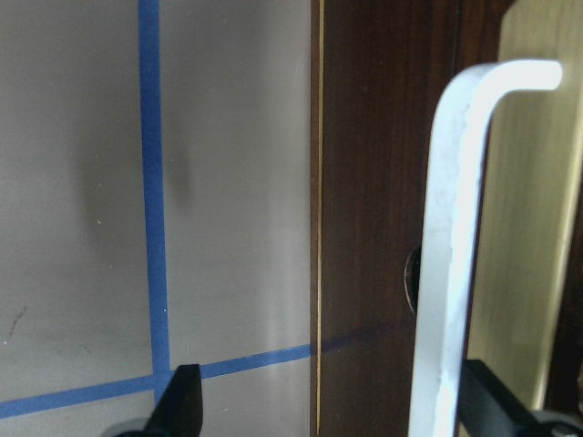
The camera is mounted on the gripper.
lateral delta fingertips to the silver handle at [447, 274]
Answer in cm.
Maybe 3.1 centimetres right.
